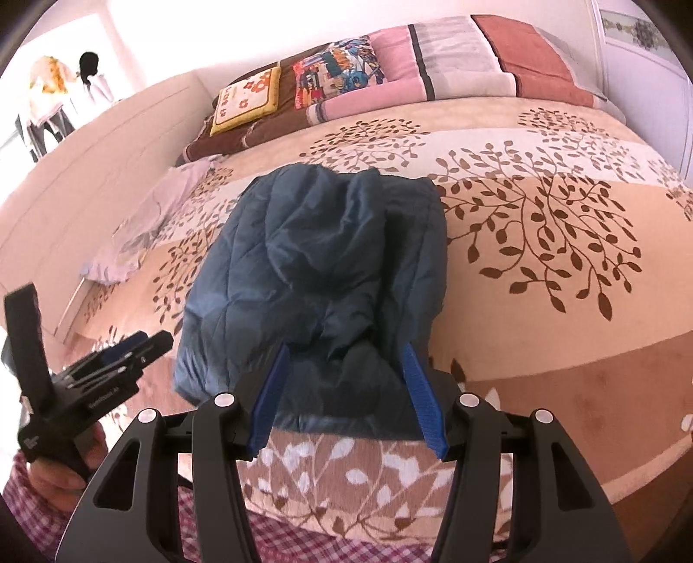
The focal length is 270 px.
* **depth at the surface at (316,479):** 19.4 centimeters
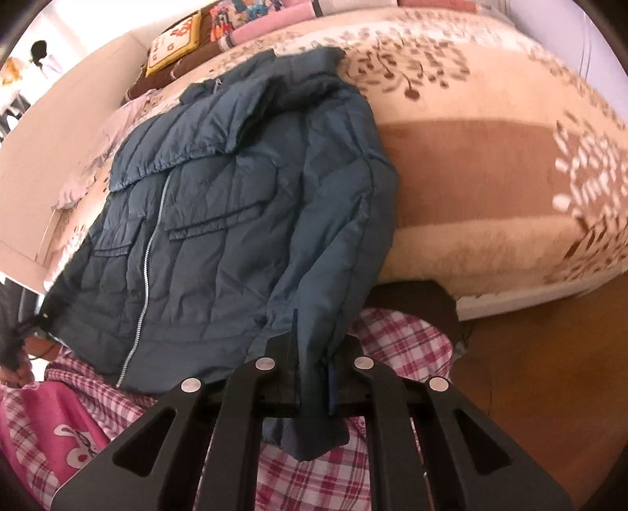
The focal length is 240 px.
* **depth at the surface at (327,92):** 24.7 centimeters
